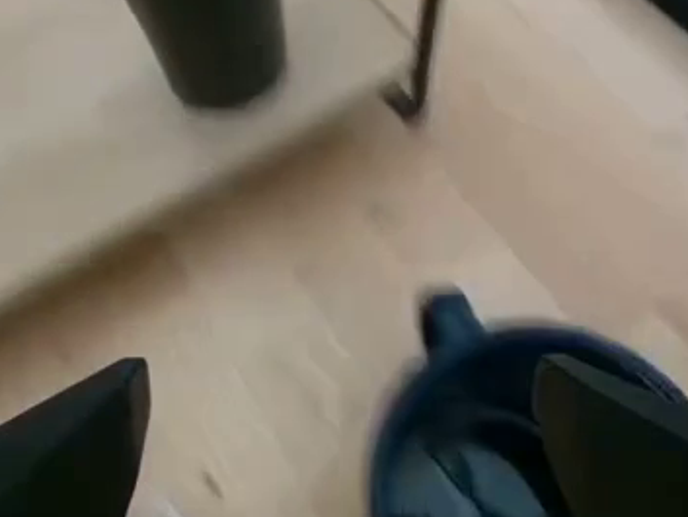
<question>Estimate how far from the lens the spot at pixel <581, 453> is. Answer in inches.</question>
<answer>3.7</answer>
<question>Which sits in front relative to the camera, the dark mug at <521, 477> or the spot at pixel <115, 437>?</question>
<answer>spot at pixel <115, 437></answer>
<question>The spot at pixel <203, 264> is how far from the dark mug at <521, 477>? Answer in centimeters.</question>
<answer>17.2</answer>
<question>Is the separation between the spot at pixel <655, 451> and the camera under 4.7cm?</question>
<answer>No</answer>
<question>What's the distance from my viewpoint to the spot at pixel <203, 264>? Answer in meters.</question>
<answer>0.308</answer>
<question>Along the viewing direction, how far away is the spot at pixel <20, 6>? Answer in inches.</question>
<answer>13.1</answer>
